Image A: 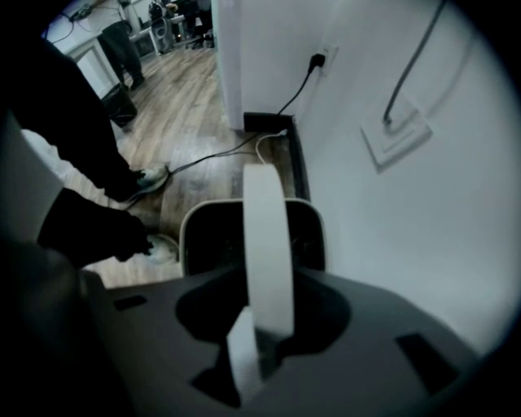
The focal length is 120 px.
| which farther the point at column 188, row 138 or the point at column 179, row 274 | point at column 188, row 138 |
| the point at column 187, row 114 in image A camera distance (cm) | 52 |
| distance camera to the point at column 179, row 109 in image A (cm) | 54 |
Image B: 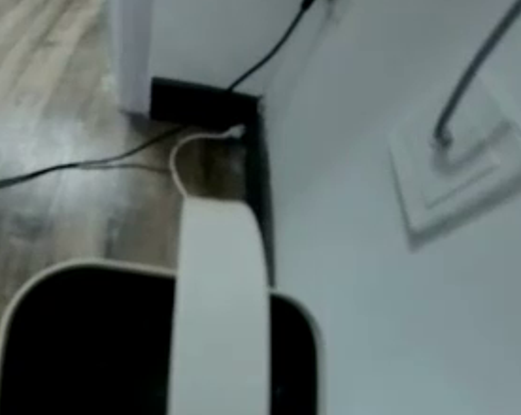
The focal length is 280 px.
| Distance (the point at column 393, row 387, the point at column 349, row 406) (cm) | 5 |
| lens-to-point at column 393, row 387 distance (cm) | 17 |
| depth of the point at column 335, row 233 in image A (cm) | 24 |
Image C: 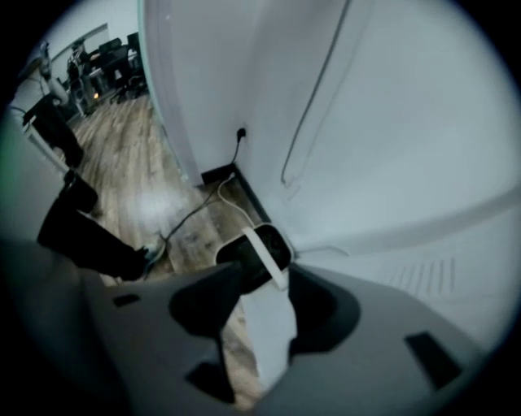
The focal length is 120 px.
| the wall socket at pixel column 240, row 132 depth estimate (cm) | 43 |
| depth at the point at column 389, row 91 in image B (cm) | 24 |
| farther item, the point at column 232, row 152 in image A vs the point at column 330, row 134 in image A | point at column 232, row 152 in image A |
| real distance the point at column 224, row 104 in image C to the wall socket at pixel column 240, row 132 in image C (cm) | 12 |
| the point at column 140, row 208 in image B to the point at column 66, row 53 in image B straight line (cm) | 49 |
